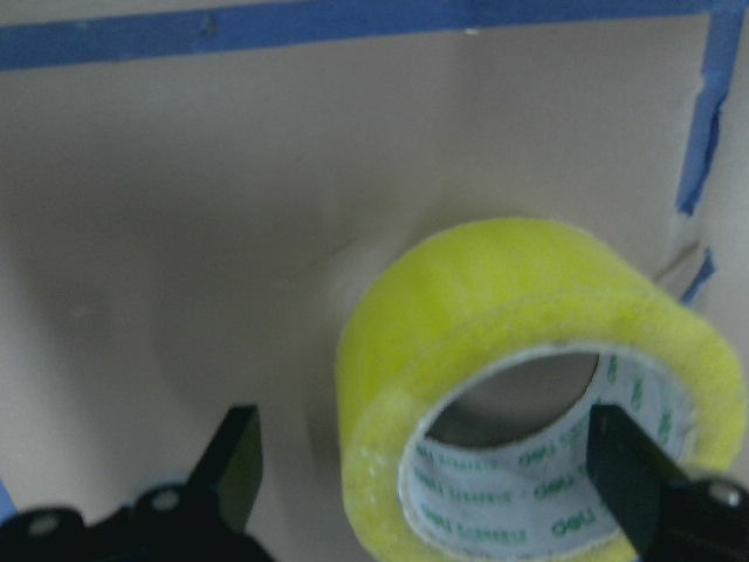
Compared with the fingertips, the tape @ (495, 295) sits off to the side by 16 millimeters to the right.
